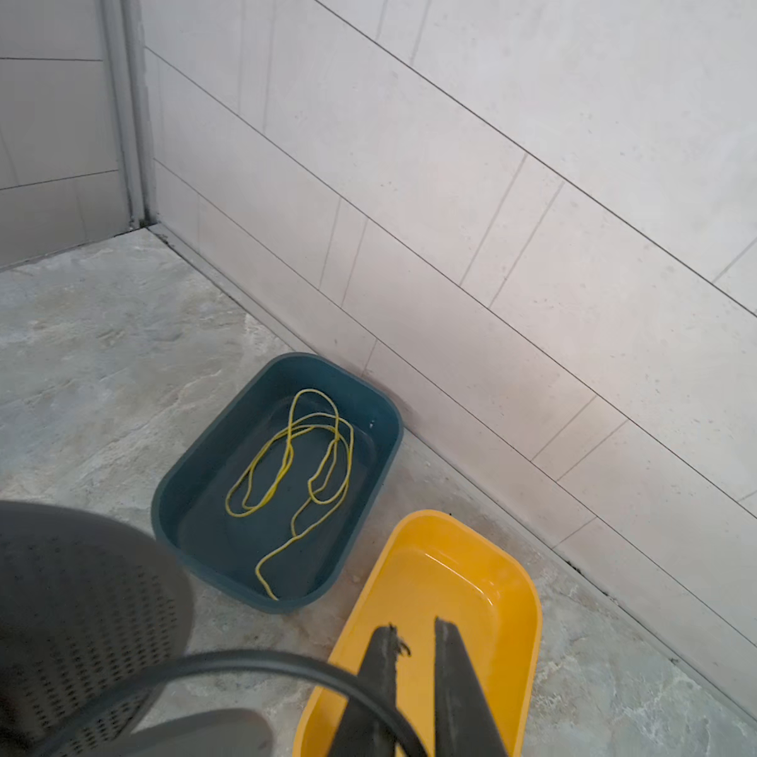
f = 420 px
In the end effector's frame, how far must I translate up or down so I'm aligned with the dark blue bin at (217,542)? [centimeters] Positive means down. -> 19.6
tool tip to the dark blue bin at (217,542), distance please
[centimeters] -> 35.9
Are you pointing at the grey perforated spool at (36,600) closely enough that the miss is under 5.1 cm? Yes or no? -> No
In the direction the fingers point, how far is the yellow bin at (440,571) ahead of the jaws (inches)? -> 10.8
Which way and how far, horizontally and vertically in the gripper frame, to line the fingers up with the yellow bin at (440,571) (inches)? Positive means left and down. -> [-1.2, 10.5]
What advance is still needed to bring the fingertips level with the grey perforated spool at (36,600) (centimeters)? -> 2.3
